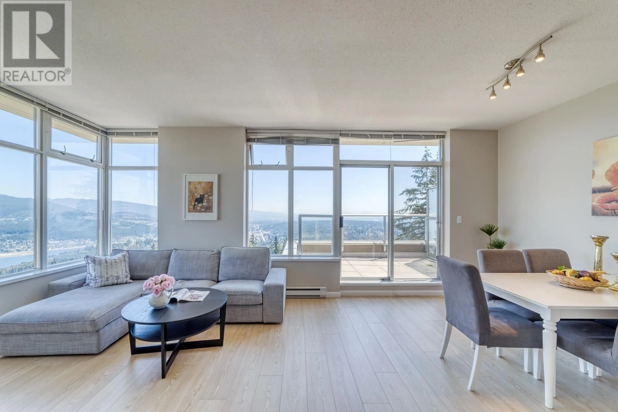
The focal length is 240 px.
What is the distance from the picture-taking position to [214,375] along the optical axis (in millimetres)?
2037

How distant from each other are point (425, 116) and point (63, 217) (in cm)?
518

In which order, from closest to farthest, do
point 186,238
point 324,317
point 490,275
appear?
1. point 490,275
2. point 324,317
3. point 186,238

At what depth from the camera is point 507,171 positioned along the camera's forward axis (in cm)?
378

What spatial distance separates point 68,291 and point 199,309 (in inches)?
76.9

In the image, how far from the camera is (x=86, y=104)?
3.08 metres

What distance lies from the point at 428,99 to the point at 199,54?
2.46 m

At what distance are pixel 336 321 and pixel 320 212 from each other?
1694 mm

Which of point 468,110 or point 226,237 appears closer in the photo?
point 468,110

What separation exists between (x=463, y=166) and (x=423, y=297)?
2216 millimetres

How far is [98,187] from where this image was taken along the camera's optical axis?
3.92 meters

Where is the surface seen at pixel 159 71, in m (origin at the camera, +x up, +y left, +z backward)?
(1.27, 1.42, -2.32)

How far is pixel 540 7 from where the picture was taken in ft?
5.13

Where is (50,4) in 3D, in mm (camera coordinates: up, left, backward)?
(1345, 1721, -1634)

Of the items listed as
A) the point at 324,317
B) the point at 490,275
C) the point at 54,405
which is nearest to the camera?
the point at 54,405

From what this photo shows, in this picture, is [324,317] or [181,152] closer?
[324,317]

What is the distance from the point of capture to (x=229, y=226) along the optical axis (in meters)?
3.85

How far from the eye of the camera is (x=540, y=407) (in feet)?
5.58

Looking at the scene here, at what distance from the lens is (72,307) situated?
2.35 metres

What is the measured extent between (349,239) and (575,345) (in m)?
2.73

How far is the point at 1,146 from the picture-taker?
8.64 feet

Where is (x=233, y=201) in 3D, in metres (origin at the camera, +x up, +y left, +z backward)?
(0.06, 1.18, -3.85)

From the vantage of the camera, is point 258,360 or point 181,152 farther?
point 181,152
